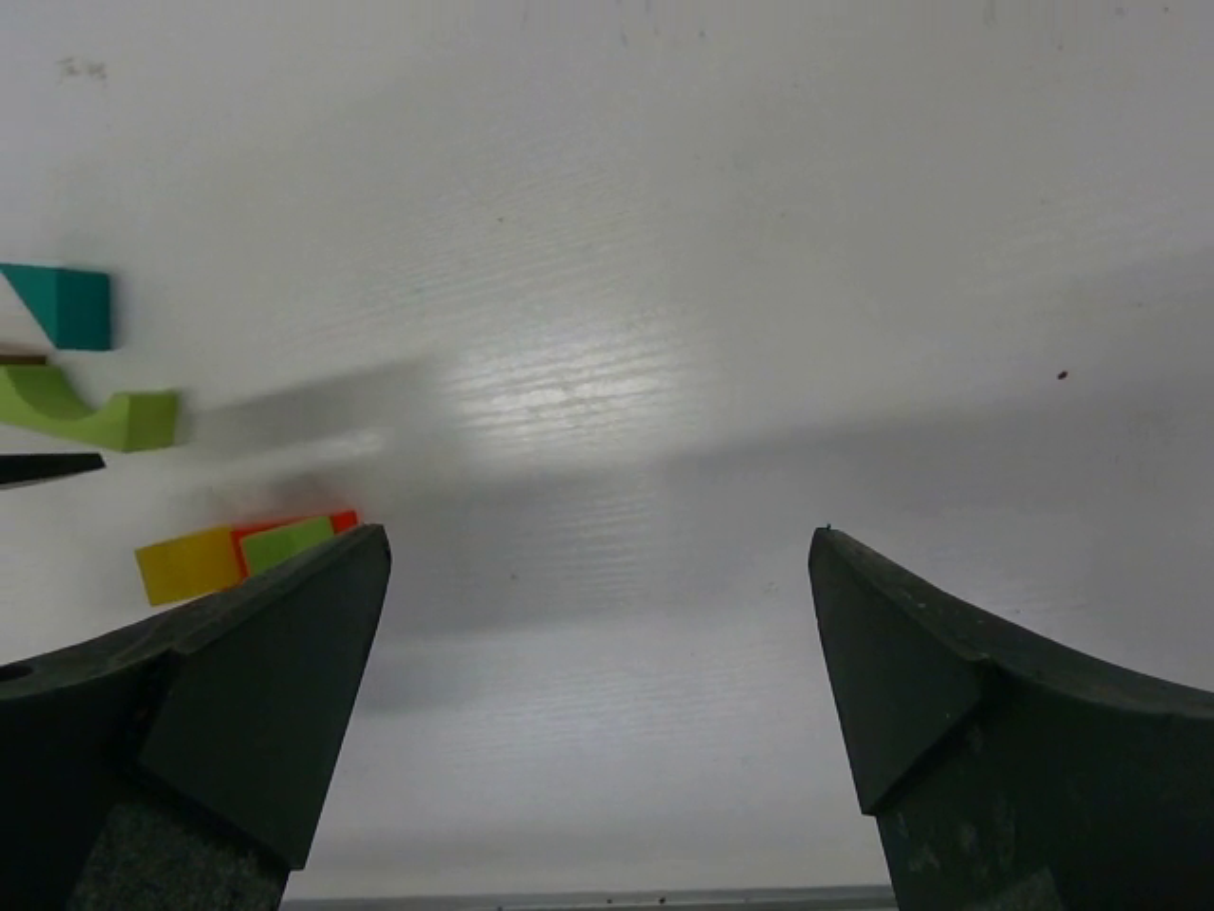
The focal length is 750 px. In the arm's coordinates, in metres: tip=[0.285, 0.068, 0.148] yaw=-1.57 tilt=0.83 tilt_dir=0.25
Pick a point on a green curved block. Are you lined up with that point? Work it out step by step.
Green curved block: at (40, 399)
Going straight down, the gripper lands at: (704, 476)
Offset right in the image ≈ -0.290 m
Offset up in the image ≈ 0.027 m
Image right, in the arm's axes = (cos(yaw), sin(yaw)) = (cos(-1.57), sin(-1.57)) = (0.001, -1.000)
Image up, in the arm's axes = (-sin(yaw), cos(yaw)) = (1.000, 0.001)
Move = offset right × image right + offset up × image up = -0.290 × (0.001, -1.000) + 0.027 × (1.000, 0.001) = (0.027, 0.290) m
Goal = tip + move = (0.285, 0.068) + (0.027, 0.290) = (0.312, 0.358) m
Distance to move = √(0.027² + 0.290²) = 0.291 m
Lined up (within 0.02 m)? 0.291 ≥ 0.02, so no
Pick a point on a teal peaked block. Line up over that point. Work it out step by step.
Teal peaked block: at (65, 298)
Going straight down, the gripper lands at: (704, 476)
Offset right in the image ≈ -0.269 m
Offset up in the image ≈ 0.070 m
Image right, in the arm's axes = (cos(yaw), sin(yaw)) = (cos(-1.57), sin(-1.57)) = (0.001, -1.000)
Image up, in the arm's axes = (-sin(yaw), cos(yaw)) = (1.000, 0.001)
Move = offset right × image right + offset up × image up = -0.269 × (0.001, -1.000) + 0.070 × (1.000, 0.001) = (0.070, 0.269) m
Goal = tip + move = (0.285, 0.068) + (0.070, 0.269) = (0.355, 0.337) m
Distance to move = √(0.070² + 0.269²) = 0.278 m
Lined up before moving (within 0.02 m)? 0.278 ≥ 0.02, so no
